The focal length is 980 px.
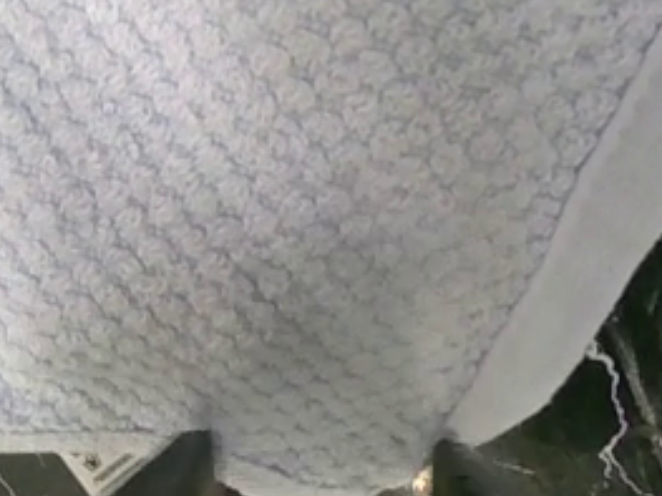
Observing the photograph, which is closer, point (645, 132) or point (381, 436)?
point (645, 132)

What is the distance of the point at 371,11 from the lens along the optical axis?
4.73 inches

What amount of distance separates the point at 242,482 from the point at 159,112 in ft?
0.197

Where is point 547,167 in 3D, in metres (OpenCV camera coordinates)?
(0.028, -0.010, 0.126)

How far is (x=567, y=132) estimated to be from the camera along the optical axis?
12.4 cm

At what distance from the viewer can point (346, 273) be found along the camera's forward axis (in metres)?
0.133

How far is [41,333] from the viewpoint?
13.7 centimetres

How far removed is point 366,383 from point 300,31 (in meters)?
0.051

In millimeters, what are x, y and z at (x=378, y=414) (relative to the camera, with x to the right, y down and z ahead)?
(7, 25, 145)

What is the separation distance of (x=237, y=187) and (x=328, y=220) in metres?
0.013

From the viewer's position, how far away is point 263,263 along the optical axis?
5.21 inches

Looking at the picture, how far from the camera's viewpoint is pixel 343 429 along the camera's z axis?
147mm

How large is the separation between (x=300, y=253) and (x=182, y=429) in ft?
0.116

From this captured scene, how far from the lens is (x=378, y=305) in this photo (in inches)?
5.35

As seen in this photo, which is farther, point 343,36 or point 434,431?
point 434,431

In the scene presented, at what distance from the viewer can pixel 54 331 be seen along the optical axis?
0.137m

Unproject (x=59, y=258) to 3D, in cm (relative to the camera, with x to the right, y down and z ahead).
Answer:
(-3.6, 0.2, 13.2)

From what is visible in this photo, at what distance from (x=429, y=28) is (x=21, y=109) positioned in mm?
52

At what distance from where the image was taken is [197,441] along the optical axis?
138 mm

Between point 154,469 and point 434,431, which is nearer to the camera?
point 154,469

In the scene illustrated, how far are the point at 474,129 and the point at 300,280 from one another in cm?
3.1
